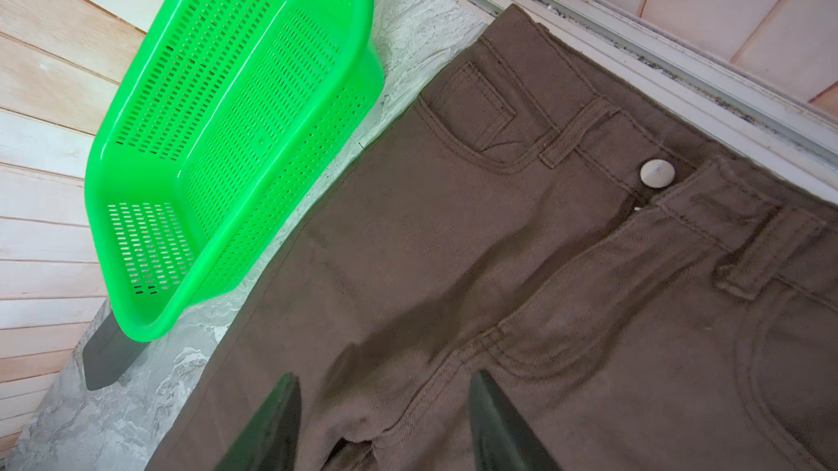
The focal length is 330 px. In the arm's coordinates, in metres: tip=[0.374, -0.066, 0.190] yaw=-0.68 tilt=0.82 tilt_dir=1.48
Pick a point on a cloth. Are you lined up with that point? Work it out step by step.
Cloth: pixel (664, 317)
Spot straight below the gripper: (489, 321)
Error right in the image ≈ 0.090 m
Error up in the image ≈ 0.008 m
Image right, in the arm's axes = (cos(yaw), sin(yaw)) = (cos(-0.68), sin(-0.68)) = (0.778, -0.629)
Image up, in the arm's axes = (-sin(yaw), cos(yaw)) = (0.629, 0.778)
Move = error right · image right + error up · image up = 0.090 · (0.778, -0.629) + 0.008 · (0.629, 0.778) = (0.075, -0.050) m
Goal = tip + move = (0.374, -0.066) + (0.075, -0.050) = (0.449, -0.116) m
Distance to move = √(0.075² + (-0.050)²) = 0.090 m
Lined up (within 0.02 m)? 0.090 ≥ 0.02, so no
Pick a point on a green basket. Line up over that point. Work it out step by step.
Green basket: pixel (249, 90)
Spot straight below the gripper: (489, 321)
Error right in the image ≈ -0.281 m
Error up in the image ≈ 0.240 m
Image right, in the arm's axes = (cos(yaw), sin(yaw)) = (cos(-0.68), sin(-0.68)) = (0.778, -0.629)
Image up, in the arm's axes = (-sin(yaw), cos(yaw)) = (0.629, 0.778)
Move = error right · image right + error up · image up = -0.281 · (0.778, -0.629) + 0.240 · (0.629, 0.778) = (-0.068, 0.363) m
Goal = tip + move = (0.374, -0.066) + (-0.068, 0.363) = (0.306, 0.297) m
Distance to move = √((-0.068)² + 0.363²) = 0.369 m
Lined up already (within 0.02 m)? 0.369 ≥ 0.02, so no
